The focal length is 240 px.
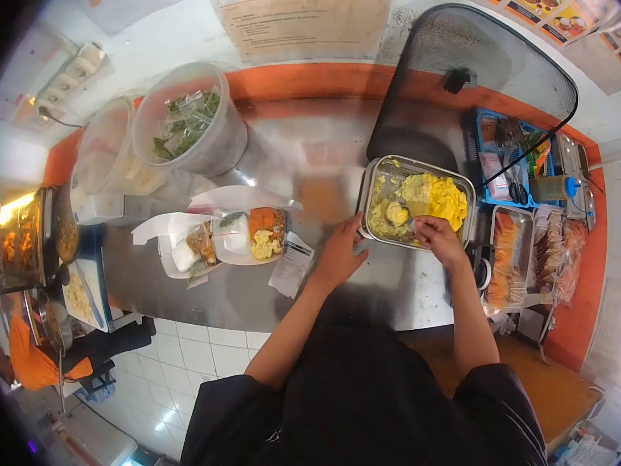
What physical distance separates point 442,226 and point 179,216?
2.224 ft

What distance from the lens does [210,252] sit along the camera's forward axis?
0.592 metres

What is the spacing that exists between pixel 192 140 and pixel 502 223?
2.810 ft

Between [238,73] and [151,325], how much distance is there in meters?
1.778

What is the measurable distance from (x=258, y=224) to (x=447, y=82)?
22.82 inches

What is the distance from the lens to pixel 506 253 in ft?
1.659

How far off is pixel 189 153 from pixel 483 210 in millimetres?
776

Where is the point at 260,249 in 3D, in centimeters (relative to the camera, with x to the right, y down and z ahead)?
(-12.2, 3.9, 57.0)

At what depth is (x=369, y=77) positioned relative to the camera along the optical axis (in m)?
0.499

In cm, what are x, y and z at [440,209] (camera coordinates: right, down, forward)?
(32.3, -5.9, 53.0)

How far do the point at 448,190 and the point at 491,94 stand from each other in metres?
0.369

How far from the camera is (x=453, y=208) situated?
52.5 cm

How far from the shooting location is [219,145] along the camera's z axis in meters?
0.457

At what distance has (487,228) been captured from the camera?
566 mm

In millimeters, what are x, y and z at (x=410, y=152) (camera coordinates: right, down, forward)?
(285, -233, 616)

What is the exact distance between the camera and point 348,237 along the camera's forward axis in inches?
18.32

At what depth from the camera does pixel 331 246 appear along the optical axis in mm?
464

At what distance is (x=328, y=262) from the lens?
45.1 centimetres
